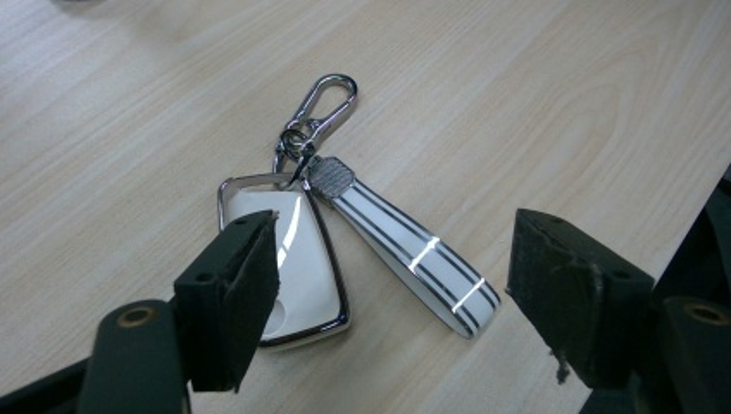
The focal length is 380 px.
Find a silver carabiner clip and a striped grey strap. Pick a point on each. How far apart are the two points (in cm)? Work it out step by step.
Silver carabiner clip: at (306, 133), depth: about 17.1 cm
Striped grey strap: at (435, 271), depth: about 13.2 cm
Difference in the image plane: about 7.6 cm
Depth difference = 17.1 - 13.2 = 3.9 cm
Total distance = sqrt(difference in the image plane^2 + depth difference^2) = sqrt(7.6^2 + 3.9^2) = 8.5 cm
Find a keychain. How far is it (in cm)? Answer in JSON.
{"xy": [307, 316], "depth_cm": 13.0}
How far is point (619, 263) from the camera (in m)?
0.070
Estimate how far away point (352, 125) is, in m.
0.175
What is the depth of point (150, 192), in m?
0.158
